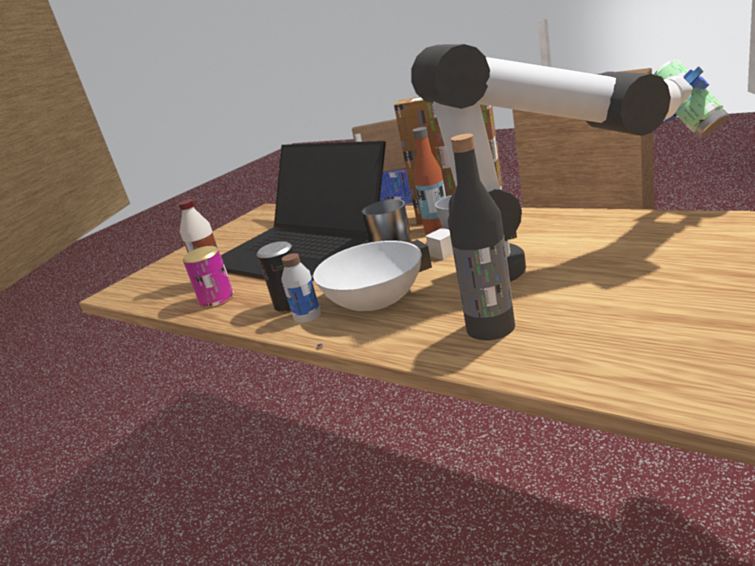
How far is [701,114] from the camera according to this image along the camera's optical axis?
106.6 cm

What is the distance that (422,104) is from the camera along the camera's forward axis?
127.8 cm

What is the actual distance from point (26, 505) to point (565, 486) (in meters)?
1.838

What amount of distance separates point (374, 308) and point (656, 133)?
4.226 meters

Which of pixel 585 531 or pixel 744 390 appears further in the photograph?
pixel 585 531

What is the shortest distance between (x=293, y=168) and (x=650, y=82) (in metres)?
0.897

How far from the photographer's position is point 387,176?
13.180 feet

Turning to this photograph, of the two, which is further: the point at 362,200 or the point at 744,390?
the point at 362,200

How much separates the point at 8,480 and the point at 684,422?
8.035 feet

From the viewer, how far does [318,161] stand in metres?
1.487

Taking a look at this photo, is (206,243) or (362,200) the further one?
(362,200)

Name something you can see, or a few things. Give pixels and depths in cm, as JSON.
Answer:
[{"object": "mug", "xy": [387, 222], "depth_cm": 120.3}]

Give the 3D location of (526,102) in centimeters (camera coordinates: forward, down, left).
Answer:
(93.8, -28.3, -23.4)

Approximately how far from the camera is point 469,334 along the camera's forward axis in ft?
3.026

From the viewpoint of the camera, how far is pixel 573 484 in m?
1.688

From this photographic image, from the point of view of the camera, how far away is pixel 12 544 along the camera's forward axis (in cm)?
195.3

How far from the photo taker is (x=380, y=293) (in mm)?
999

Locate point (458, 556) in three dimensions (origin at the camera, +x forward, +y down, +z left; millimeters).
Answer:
(1557, 711, -210)
